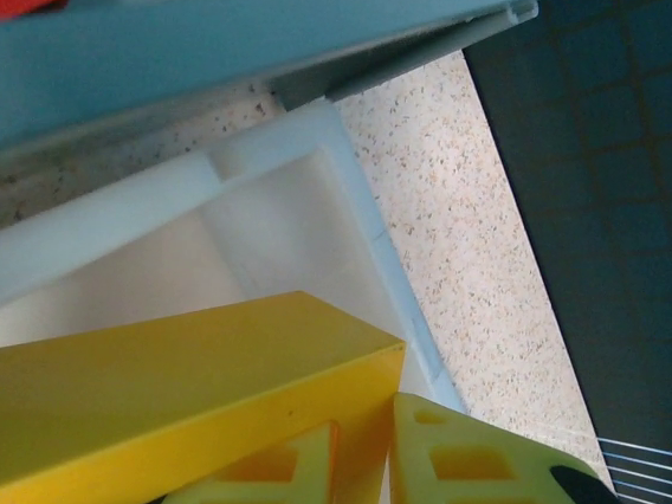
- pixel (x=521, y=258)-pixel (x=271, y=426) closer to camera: Pixel (x=271, y=426)
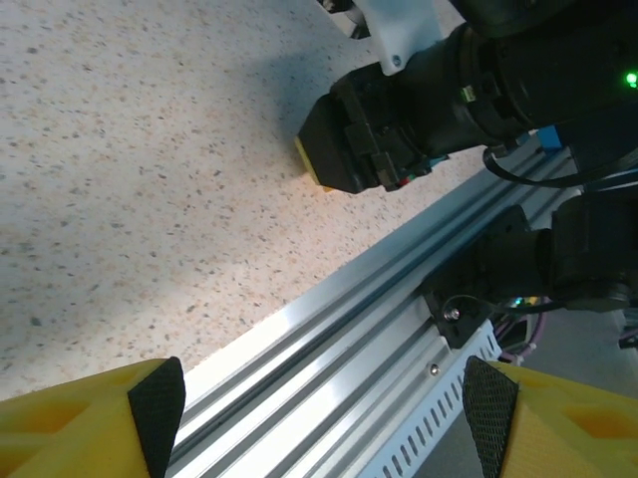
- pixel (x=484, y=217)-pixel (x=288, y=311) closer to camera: Pixel (x=288, y=311)
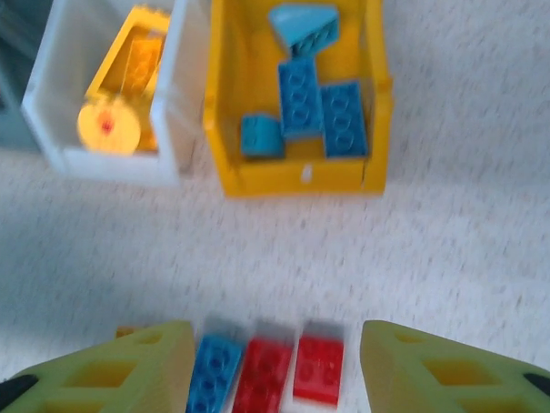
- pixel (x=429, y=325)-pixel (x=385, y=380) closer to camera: Pixel (x=385, y=380)
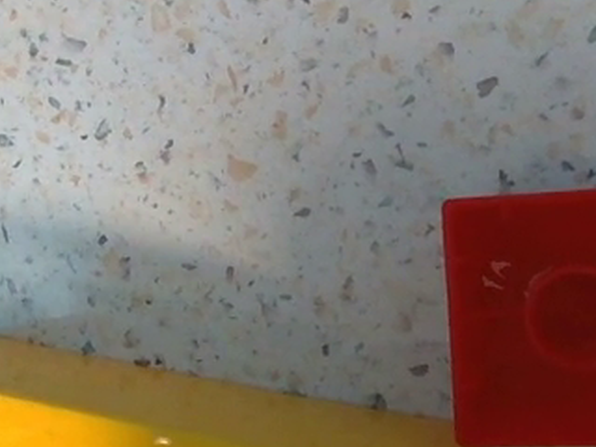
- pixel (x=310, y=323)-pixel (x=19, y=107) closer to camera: Pixel (x=310, y=323)
